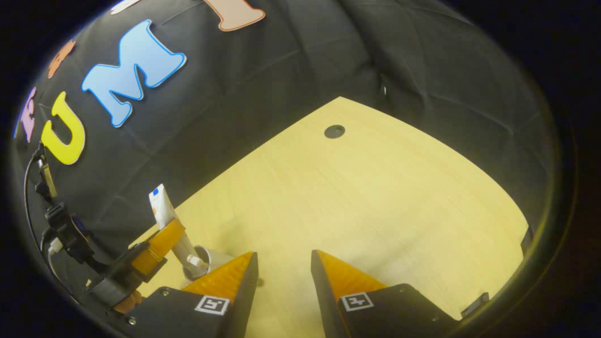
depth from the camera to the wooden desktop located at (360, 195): 312 mm
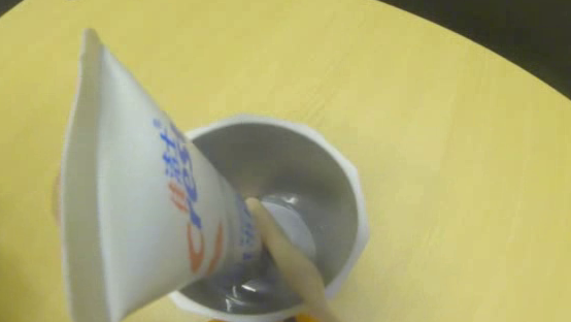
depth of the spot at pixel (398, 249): 184 mm
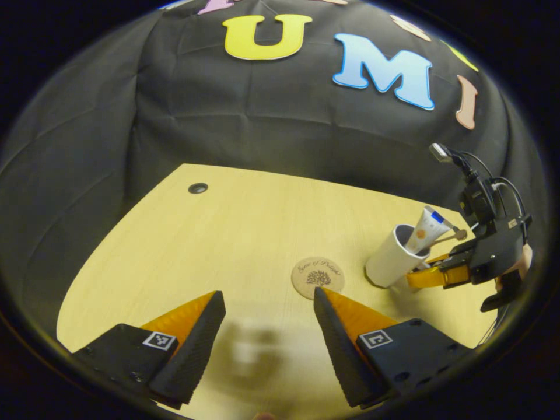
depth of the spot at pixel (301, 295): 283 mm
